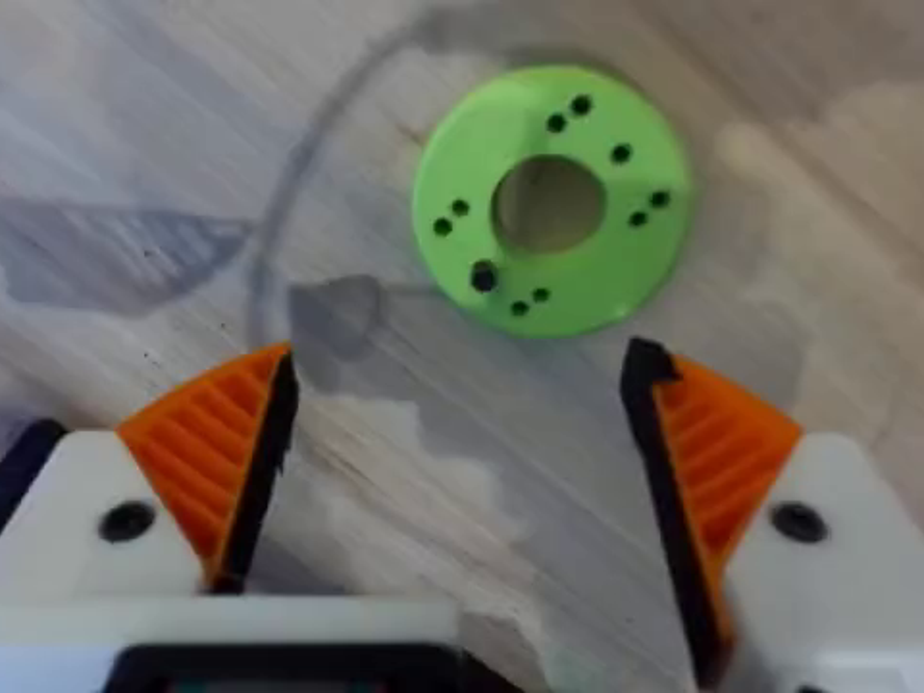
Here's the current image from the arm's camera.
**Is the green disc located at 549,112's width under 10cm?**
yes

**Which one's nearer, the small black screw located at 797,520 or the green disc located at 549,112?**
It's the small black screw.

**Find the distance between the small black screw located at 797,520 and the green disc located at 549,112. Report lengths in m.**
I get 0.130m.

